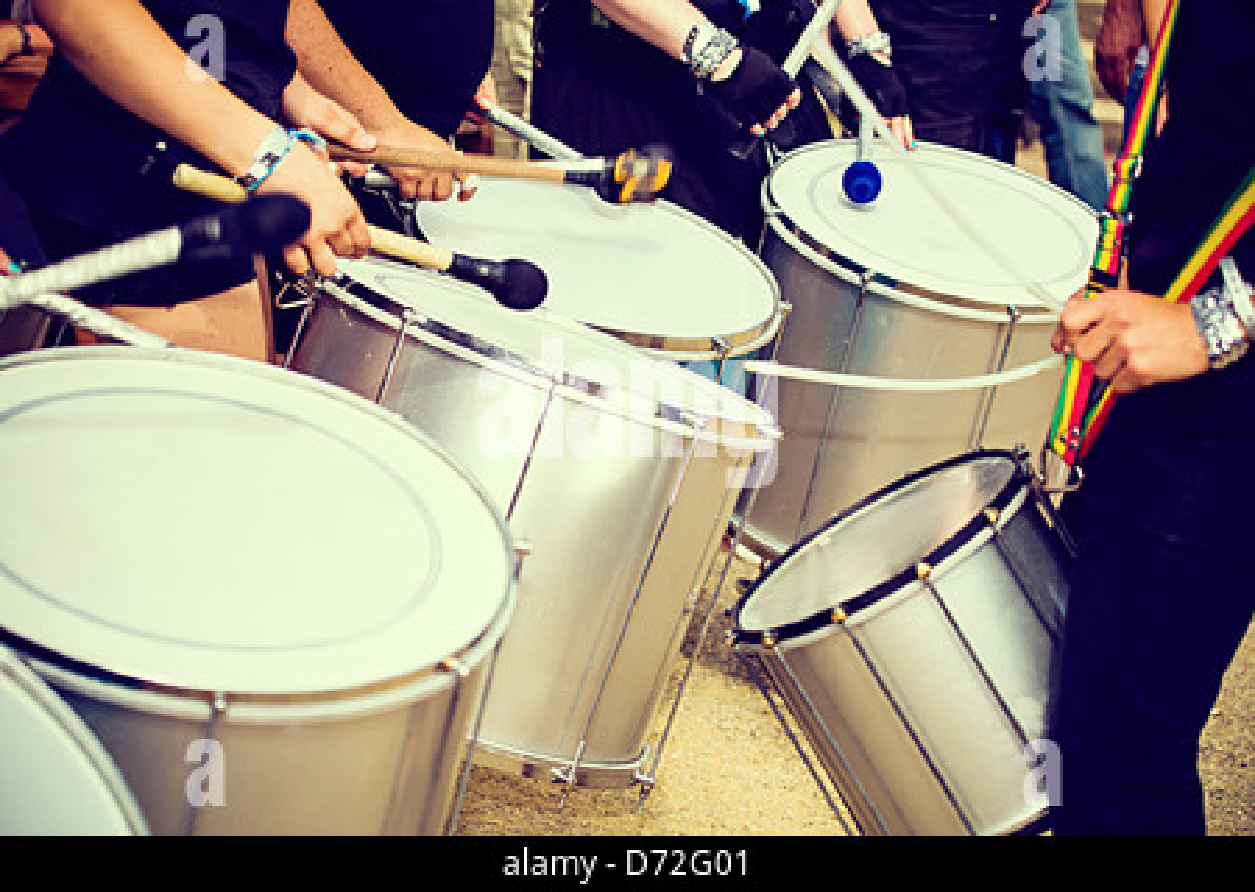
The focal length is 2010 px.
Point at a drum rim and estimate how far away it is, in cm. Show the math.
Location: (564, 380)
Opposite edges: (324, 285), (776, 436)
Apparent size = √((776 - 324)² + (436 - 285)²) = 477 px
Actual size ≈ 45.1 cm
Depth = focal length · actual size / apparent size = 2010 · 45.1 / 477 = 190.0 cm
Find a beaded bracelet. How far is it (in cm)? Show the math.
Location: (274, 154)
Opposite edges: (238, 182), (310, 132)
Apparent size = √((310 - 238)² + (182 - 132)²) = 88 px
Actual size ≈ 7.8 cm
Depth = focal length · actual size / apparent size = 2010 · 7.8 / 88 = 178.2 cm
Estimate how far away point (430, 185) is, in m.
2.146
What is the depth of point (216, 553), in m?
1.547
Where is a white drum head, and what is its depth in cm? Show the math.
Location: (553, 349)
Opposite edges: (341, 266), (765, 427)
Apparent size = √((765 - 341)² + (427 - 266)²) = 454 px
Actual size ≈ 45.3 cm
Depth = focal length · actual size / apparent size = 2010 · 45.3 / 454 = 200.6 cm
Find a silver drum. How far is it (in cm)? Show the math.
Location: (559, 489)
Opposite edges: (442, 277), (648, 756)
Apparent size = √((648 - 442)² + (756 - 277)²) = 521 px
Actual size ≈ 50.6 cm
Depth = focal length · actual size / apparent size = 2010 · 50.6 / 521 = 195.2 cm
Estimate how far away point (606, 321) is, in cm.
208.2
